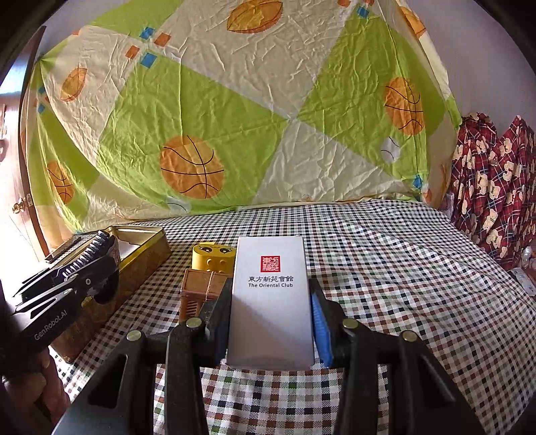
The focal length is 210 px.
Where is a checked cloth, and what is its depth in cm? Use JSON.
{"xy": [399, 268], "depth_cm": 24.8}
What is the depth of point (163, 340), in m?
0.07
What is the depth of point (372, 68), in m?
0.33
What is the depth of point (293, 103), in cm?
37.8
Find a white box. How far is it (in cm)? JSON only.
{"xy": [270, 328], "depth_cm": 9.0}
